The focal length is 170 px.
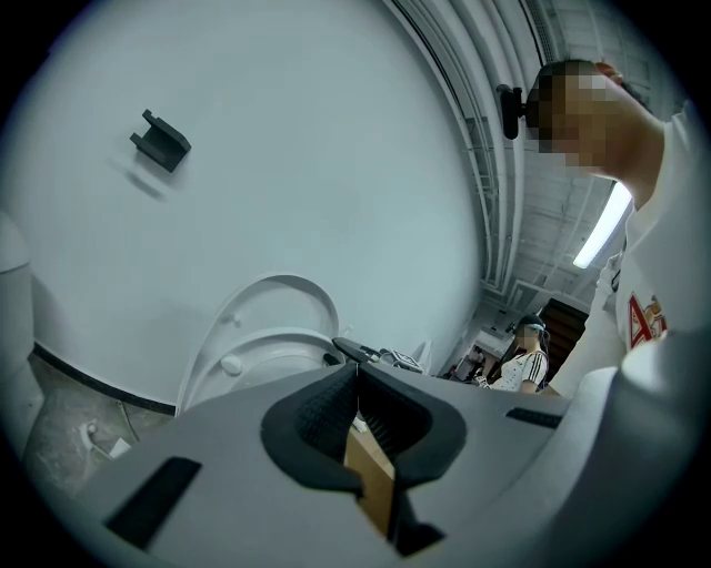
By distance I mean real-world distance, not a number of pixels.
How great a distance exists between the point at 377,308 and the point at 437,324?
1255 millimetres

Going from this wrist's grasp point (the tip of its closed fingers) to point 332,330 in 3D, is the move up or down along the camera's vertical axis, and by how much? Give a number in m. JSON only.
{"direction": "down", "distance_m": 0.089}

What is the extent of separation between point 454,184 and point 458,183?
77mm

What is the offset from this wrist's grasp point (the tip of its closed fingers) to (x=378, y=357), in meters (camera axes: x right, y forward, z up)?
(0.041, 0.207, -0.092)

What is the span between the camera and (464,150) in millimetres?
1050

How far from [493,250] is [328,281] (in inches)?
98.33

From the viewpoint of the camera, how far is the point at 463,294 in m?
2.235

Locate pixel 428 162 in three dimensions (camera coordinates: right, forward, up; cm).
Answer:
(47.2, 87.1, 77.7)

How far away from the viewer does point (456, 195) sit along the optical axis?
47.21 inches

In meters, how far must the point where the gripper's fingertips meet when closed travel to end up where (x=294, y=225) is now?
0.574

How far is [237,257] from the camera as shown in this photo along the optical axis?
48.6 centimetres

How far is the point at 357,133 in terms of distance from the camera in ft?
1.863

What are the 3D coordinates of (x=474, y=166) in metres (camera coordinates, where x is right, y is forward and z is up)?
(1.032, 1.067, 1.008)

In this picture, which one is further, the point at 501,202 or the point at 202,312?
the point at 501,202

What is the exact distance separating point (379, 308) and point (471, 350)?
481.9 cm

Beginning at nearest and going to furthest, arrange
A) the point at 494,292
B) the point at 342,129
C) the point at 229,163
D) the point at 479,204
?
1. the point at 229,163
2. the point at 342,129
3. the point at 479,204
4. the point at 494,292

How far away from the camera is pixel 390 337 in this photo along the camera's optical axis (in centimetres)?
123.6

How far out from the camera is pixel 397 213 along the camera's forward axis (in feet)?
2.792

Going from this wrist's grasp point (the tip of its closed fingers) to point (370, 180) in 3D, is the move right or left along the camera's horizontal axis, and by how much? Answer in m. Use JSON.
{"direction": "right", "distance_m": 0.069}

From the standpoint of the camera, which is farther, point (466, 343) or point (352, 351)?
point (466, 343)

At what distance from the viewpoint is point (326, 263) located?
2.280 ft

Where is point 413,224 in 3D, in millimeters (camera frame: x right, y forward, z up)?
(371, 967, 372)

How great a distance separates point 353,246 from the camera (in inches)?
29.66

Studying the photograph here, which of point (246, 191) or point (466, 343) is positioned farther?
point (466, 343)

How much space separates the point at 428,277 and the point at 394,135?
3.357 feet

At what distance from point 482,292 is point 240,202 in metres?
4.402

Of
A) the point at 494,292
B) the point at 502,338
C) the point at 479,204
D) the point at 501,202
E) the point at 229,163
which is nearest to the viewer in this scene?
the point at 229,163
